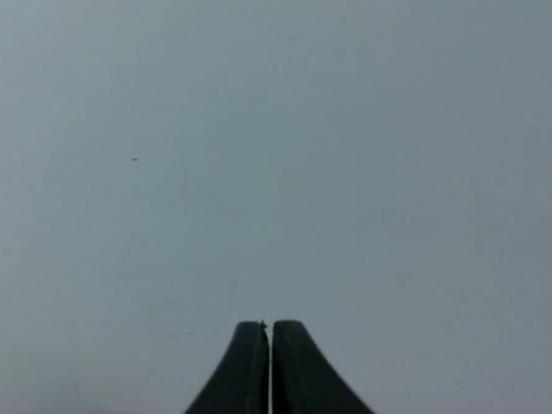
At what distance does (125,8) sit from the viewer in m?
0.447

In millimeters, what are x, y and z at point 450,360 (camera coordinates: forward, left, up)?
(566, -173, -152)

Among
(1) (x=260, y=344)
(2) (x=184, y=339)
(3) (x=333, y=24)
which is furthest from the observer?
(2) (x=184, y=339)

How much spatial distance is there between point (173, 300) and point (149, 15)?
273mm

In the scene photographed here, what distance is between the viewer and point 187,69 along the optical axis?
45.7 centimetres

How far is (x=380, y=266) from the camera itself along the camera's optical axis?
0.522m

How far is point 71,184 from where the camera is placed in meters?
0.508

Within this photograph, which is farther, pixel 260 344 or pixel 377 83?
pixel 377 83

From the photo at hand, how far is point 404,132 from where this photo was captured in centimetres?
47.2

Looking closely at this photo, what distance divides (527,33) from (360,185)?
0.563 feet

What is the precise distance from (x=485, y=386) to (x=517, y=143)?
255 millimetres

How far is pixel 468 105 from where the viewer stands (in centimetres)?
46.5

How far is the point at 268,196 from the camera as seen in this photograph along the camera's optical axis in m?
0.497

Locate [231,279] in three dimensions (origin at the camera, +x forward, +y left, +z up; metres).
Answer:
(0.541, 0.043, -0.071)

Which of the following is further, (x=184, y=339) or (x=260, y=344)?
(x=184, y=339)

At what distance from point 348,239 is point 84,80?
0.270 metres

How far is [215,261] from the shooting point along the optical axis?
0.532 metres

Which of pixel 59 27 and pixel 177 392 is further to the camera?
pixel 177 392

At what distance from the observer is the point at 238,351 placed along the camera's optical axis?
0.100 metres

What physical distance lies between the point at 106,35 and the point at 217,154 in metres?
0.134

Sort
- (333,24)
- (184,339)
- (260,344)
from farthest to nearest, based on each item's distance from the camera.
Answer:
(184,339) → (333,24) → (260,344)

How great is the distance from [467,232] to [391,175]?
0.087 metres

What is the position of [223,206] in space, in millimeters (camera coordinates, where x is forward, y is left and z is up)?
(505, 48, 1)
